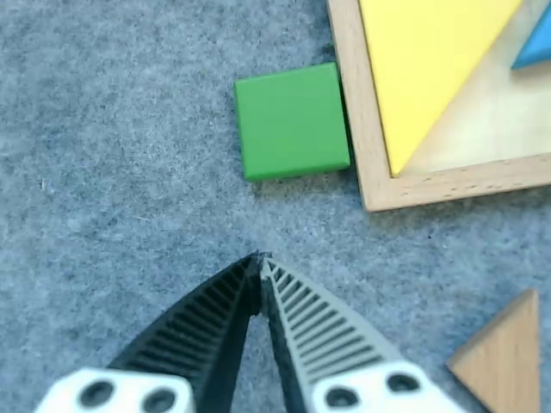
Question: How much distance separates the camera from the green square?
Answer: 0.123 metres

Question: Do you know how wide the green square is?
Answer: 0.034 metres

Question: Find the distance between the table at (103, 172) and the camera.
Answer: 0.140 metres

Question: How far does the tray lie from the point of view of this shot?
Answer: 0.120 metres

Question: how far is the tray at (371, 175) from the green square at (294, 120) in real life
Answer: 0.030 metres

